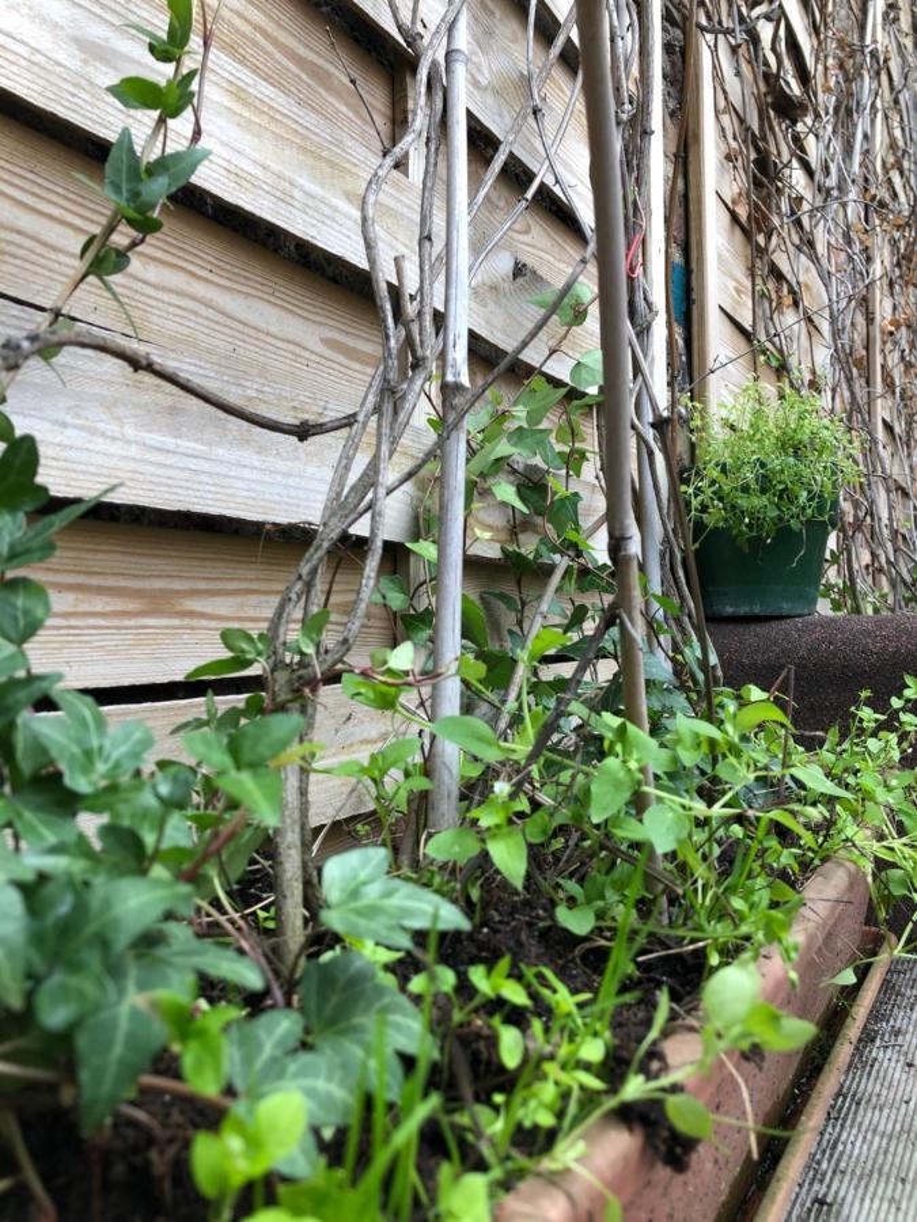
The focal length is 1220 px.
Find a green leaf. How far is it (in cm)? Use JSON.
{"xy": [113, 1054], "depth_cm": 45.7}
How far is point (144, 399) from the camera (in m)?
0.75
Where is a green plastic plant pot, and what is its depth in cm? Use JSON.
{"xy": [762, 573], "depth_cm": 130.8}
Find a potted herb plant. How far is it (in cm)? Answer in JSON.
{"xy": [765, 498], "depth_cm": 124.0}
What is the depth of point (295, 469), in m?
0.84
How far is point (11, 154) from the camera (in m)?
0.69
